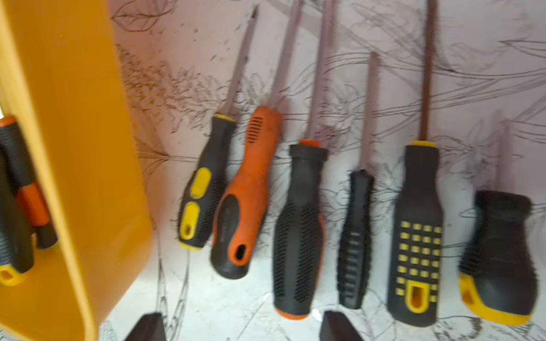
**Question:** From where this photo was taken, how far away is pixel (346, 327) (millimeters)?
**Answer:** Approx. 91 mm

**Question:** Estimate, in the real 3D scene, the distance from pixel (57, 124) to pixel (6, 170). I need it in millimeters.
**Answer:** Approx. 140 mm

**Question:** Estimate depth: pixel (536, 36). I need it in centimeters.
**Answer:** Approx. 20.7 cm

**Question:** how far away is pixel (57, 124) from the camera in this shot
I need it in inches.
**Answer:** Approx. 5.1 in

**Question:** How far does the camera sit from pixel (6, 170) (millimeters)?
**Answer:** Approx. 227 mm

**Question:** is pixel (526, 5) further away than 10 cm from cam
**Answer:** Yes

